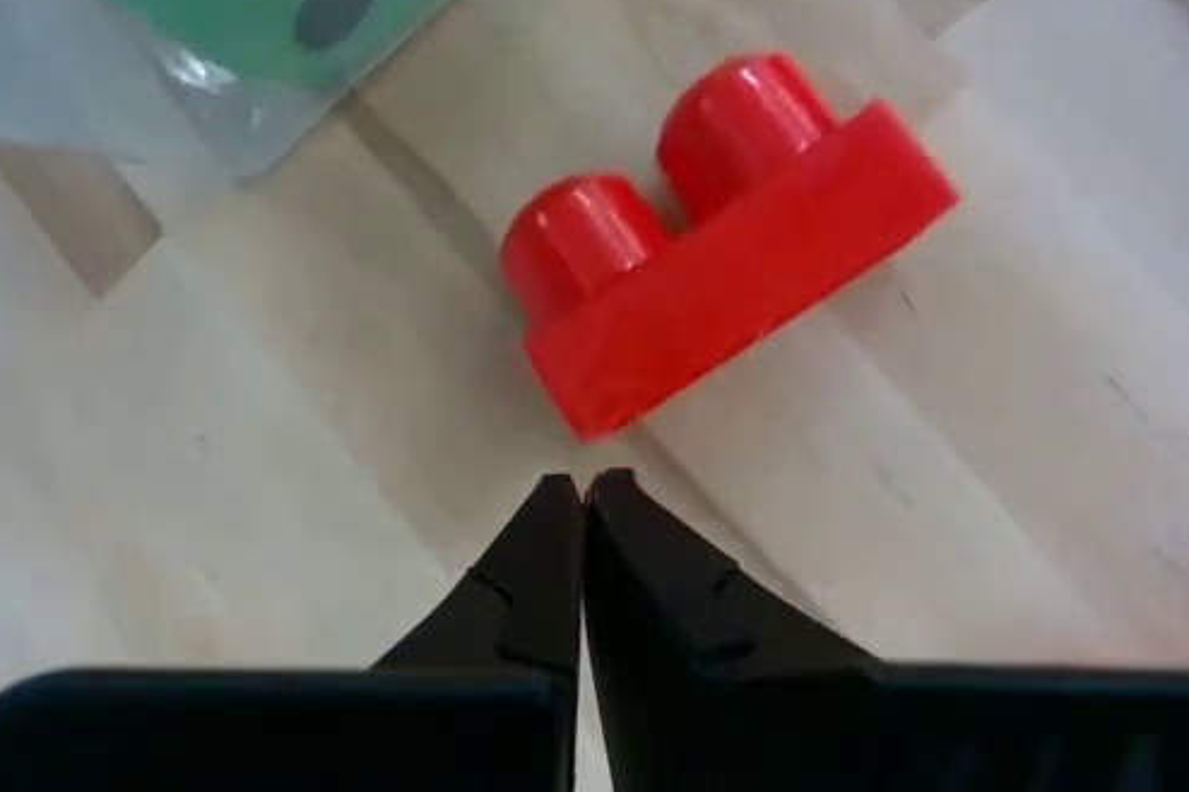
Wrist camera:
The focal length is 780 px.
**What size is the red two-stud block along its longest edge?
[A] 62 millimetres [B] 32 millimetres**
[A]

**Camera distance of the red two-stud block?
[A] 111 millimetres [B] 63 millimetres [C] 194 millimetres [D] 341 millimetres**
[A]

